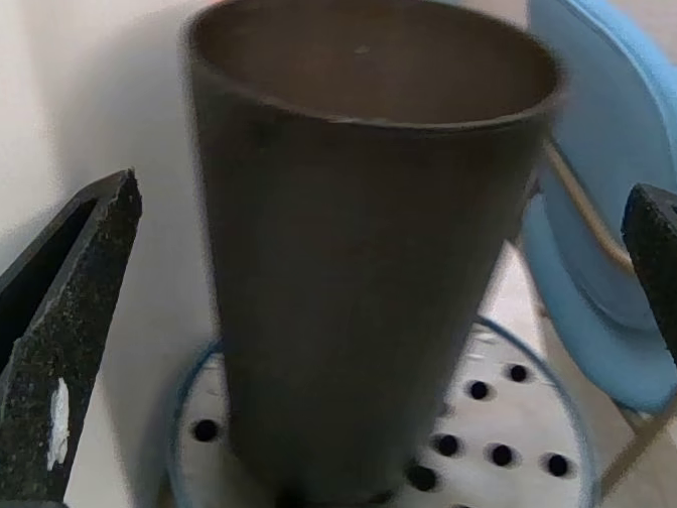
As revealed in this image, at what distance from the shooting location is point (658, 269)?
0.118 meters

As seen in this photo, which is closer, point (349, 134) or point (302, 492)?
point (349, 134)

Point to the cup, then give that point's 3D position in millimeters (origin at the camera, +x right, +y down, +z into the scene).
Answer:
(362, 252), at (5, 0, 130)

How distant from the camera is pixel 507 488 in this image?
189mm

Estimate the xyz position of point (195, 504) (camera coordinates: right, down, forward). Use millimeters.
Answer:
(-40, 70, 187)

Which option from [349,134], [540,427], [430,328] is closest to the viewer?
[349,134]

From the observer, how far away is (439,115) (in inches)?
6.66

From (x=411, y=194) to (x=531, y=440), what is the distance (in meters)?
0.114

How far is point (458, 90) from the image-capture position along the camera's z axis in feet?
0.540

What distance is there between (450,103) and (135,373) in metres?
0.112

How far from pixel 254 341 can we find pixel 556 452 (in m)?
0.100

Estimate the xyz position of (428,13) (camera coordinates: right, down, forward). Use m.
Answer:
(0.023, -0.061, 0.164)

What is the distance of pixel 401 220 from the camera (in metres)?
0.125

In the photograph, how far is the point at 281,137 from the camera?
0.386 feet

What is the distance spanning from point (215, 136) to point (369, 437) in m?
0.089

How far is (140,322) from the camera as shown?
0.178 meters

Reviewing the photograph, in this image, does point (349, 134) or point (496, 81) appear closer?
point (349, 134)

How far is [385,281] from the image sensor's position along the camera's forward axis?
13.5cm
